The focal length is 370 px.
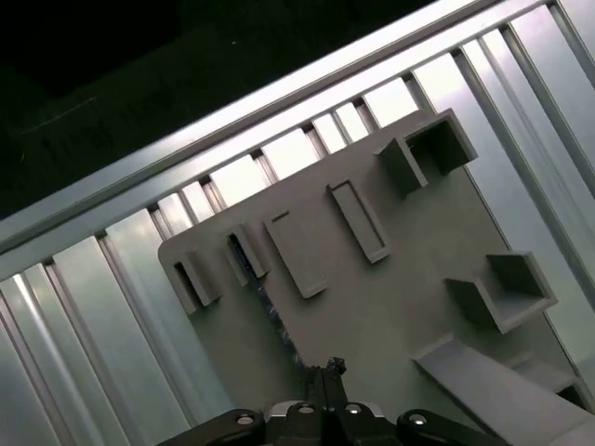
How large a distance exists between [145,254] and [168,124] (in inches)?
34.74

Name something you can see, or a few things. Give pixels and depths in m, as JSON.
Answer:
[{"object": "ram", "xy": [271, 313], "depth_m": 0.231}]

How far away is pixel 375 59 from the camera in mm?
260

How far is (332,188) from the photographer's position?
0.765 feet

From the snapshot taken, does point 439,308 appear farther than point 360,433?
Yes

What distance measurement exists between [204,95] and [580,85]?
0.951 meters

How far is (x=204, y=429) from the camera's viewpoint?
0.104 meters

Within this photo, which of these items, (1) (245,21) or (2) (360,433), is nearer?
(2) (360,433)

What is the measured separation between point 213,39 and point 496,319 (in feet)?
3.563

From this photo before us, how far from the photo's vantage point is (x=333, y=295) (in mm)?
240

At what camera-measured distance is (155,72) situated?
3.390ft

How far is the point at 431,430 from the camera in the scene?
0.338 ft

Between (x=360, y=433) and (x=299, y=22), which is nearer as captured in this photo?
(x=360, y=433)

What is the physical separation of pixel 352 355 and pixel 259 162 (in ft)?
0.475

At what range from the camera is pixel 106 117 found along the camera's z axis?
103.3cm

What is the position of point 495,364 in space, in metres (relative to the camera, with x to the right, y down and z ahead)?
(0.100, 0.069, 0.183)

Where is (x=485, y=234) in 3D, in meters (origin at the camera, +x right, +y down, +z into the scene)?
(0.127, 0.004, 0.245)

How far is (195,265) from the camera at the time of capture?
0.739 feet
